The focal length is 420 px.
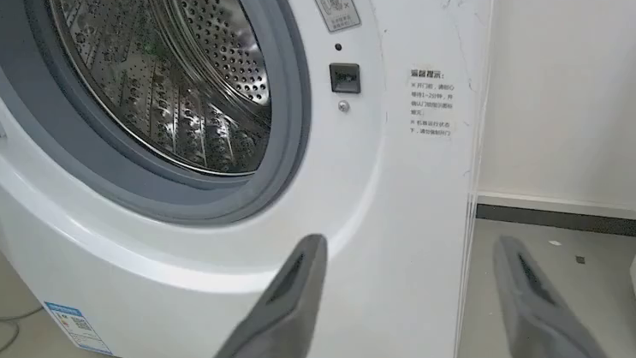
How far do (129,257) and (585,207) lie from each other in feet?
2.712

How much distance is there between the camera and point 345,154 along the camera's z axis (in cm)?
36.2

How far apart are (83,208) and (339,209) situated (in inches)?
12.84

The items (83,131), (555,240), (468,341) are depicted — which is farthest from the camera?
(555,240)

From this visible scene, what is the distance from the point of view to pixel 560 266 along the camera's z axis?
29.84 inches

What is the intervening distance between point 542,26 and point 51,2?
68.0 cm

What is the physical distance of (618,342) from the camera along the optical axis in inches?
23.07

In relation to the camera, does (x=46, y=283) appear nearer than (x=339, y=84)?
No

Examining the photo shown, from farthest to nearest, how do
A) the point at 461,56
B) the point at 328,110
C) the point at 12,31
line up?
the point at 12,31
the point at 328,110
the point at 461,56

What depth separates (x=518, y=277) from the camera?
0.085 metres

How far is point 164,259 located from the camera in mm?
538

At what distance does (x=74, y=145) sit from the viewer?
20.13 inches

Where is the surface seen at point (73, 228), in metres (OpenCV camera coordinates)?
(-0.286, 0.061, 0.556)

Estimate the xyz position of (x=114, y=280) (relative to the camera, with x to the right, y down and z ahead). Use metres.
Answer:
(-0.250, 0.128, 0.568)

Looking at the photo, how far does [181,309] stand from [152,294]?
3.9 centimetres

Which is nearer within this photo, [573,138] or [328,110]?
[328,110]

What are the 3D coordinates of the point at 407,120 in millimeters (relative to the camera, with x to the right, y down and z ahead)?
(64, -43, 303)

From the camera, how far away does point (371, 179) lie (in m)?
0.360

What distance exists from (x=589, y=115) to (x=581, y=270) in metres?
0.302

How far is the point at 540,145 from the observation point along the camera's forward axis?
78.3 centimetres

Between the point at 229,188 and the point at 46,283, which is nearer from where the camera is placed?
the point at 229,188

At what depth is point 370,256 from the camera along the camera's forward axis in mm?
385

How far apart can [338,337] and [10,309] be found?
75.3 centimetres
